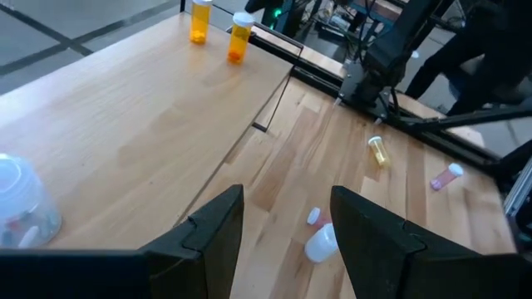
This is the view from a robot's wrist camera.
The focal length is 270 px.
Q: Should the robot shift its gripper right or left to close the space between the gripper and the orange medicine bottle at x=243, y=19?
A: left
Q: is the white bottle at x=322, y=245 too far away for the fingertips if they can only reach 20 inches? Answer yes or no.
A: no
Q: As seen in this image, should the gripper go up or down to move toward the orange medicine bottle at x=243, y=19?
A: up
